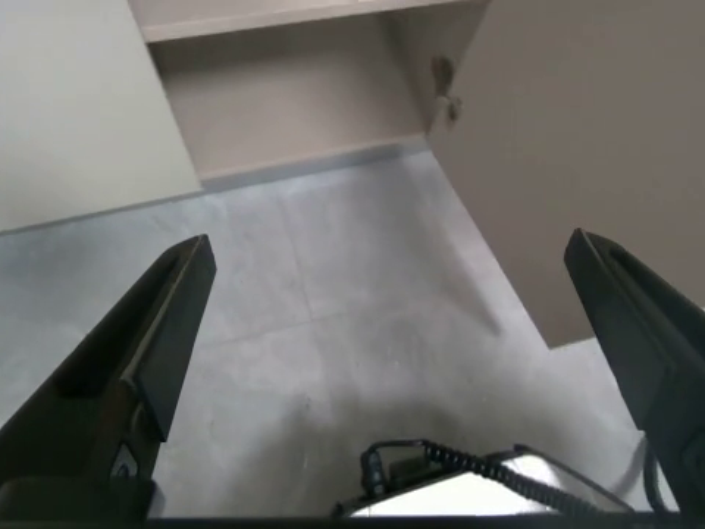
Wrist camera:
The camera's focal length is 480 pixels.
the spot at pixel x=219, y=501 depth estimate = 71cm
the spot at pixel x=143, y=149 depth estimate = 58cm
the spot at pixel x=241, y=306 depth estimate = 78cm
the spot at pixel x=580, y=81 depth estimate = 46cm
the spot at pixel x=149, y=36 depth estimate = 44cm
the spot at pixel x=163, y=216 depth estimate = 79cm
